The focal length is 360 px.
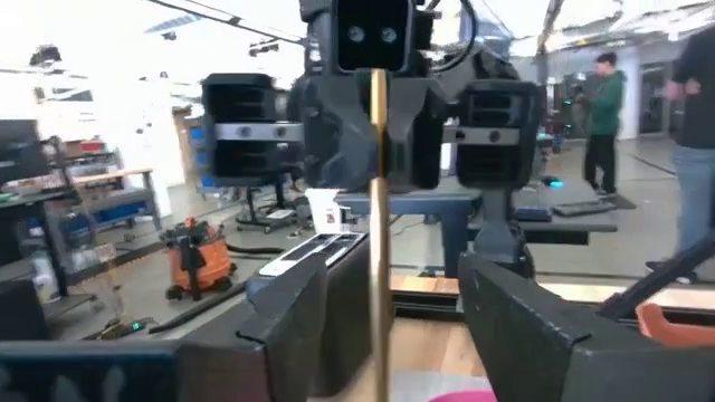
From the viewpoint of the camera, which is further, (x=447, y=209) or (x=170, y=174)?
(x=170, y=174)

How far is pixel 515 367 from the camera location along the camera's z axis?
2.93 inches

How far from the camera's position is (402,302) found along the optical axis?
2.359 feet

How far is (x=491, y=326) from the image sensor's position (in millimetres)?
84

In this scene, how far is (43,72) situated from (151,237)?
2.338 meters

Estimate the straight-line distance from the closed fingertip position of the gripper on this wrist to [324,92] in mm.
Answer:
110

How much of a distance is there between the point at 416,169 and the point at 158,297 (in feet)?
11.844

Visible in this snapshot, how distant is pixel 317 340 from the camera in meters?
0.090

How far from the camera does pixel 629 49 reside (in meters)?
4.465

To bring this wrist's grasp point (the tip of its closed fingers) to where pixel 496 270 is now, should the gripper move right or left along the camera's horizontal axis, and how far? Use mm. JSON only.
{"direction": "right", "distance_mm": 24}

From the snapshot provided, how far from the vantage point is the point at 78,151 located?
14.676 feet

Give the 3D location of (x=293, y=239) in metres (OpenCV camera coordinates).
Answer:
(-0.837, 0.432, 4.496)

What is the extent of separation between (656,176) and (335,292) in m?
5.846

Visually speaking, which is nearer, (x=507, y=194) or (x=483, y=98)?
(x=483, y=98)

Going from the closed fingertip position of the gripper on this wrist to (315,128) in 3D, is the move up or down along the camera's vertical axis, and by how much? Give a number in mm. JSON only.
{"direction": "up", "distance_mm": 60}

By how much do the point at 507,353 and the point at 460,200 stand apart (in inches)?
38.89

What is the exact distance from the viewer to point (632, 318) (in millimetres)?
565

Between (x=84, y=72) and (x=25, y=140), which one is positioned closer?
(x=25, y=140)

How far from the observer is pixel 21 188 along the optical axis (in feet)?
9.056

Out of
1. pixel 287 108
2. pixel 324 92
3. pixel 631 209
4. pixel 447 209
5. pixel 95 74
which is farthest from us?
pixel 95 74

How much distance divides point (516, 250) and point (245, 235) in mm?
4721

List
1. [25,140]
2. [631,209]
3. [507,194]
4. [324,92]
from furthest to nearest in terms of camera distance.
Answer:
[631,209], [25,140], [507,194], [324,92]

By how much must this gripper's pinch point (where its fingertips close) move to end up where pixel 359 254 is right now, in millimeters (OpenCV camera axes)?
(-13, 59, 461)

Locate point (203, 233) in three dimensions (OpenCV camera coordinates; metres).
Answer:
(-1.418, 0.265, 3.265)

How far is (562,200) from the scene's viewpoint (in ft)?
3.672

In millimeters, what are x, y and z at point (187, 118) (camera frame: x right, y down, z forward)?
(-2444, -1206, 5073)

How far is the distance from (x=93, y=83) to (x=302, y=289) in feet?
19.253
